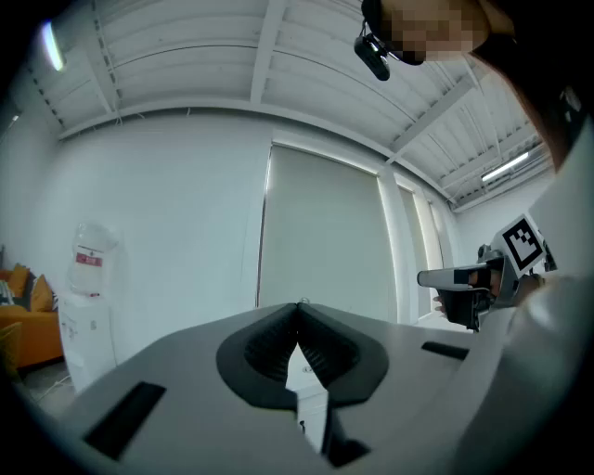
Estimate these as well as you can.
Report the depth value at the point at 326,138. Measure in feet. Round it. The point at 326,138 sits about 5 feet away.
How much distance separates the camera from the point at 370,250? Measure in feet. Round it. Roughly 5 feet.
Depth estimate for the point at 238,255, please. Measure in feet. Round it. The depth is 3 feet.
